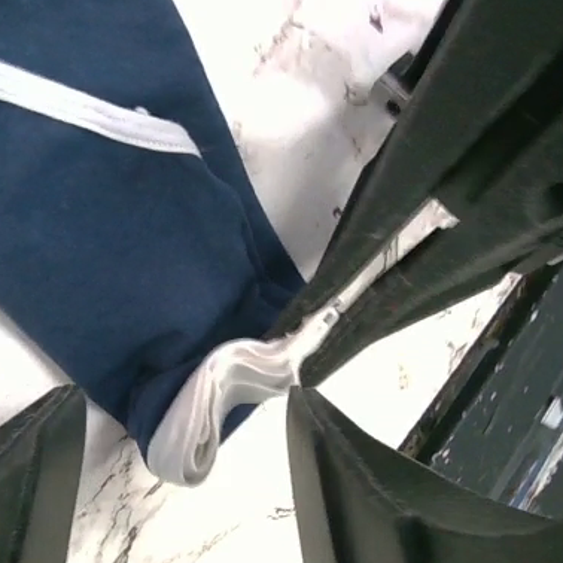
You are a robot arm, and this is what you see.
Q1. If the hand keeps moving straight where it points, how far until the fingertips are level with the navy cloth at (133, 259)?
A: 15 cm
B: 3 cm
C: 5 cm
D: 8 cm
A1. C

